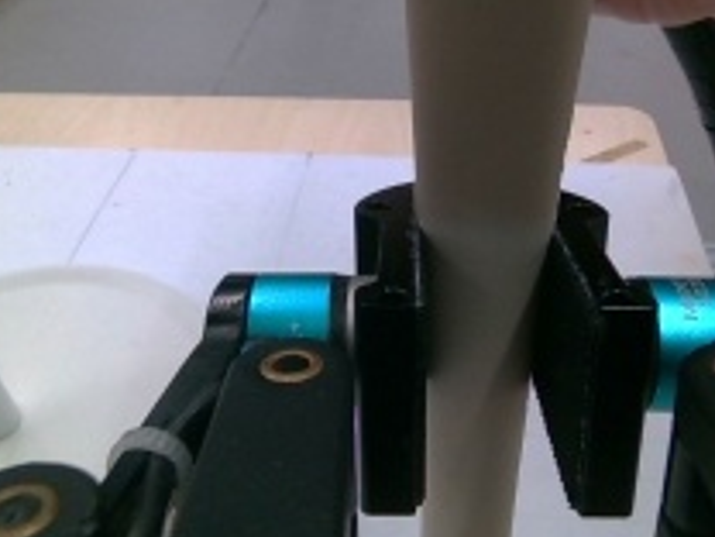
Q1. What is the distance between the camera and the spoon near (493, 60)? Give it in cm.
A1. About 7 centimeters

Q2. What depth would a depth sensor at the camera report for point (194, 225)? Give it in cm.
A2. About 47 centimeters

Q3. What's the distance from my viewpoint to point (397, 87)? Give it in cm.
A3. About 180 centimeters

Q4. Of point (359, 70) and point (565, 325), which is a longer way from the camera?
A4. Point (359, 70)

